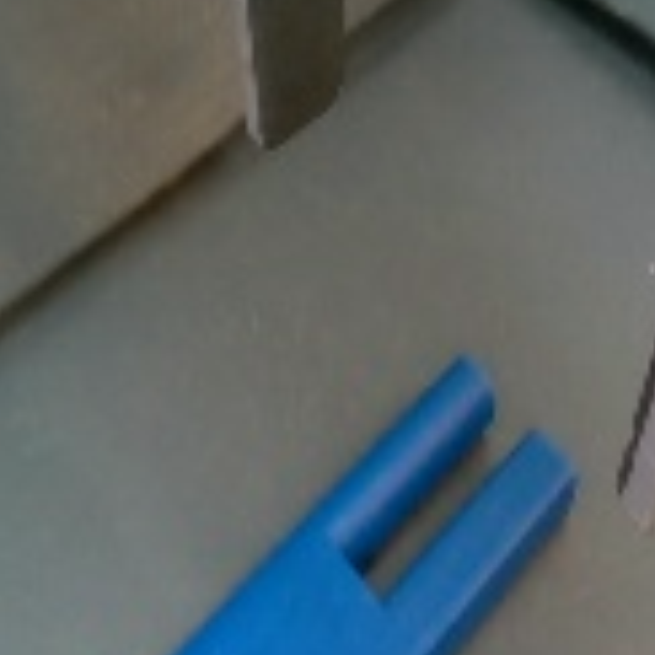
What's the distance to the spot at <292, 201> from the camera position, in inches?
10.0 inches or so.
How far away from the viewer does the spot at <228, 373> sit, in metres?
Depth: 0.224 metres.
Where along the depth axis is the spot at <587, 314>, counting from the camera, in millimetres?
The camera is 228 millimetres from the spot at <587, 314>.
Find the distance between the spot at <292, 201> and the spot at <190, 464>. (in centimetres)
Straight line: 7.2 centimetres.
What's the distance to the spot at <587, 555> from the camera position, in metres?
I'd estimate 0.192 metres.
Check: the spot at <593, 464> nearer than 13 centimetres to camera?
no
